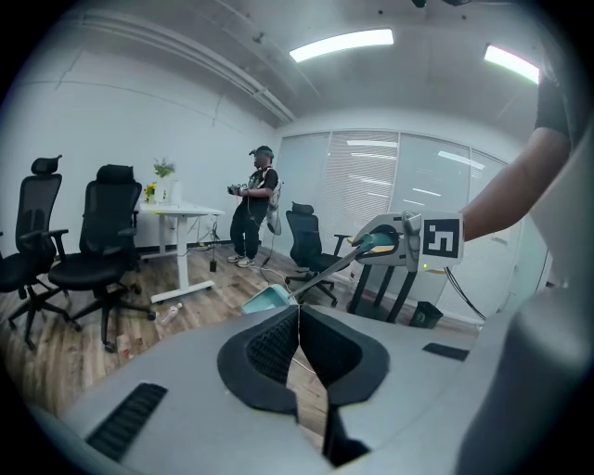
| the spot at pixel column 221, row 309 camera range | 3.3ft. |
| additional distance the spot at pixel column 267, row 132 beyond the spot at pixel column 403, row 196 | 3.0ft. |
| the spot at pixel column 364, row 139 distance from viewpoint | 5.9ft. |
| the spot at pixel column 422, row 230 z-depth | 0.5ft. |
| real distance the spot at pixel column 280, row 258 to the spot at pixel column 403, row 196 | 7.2ft. |
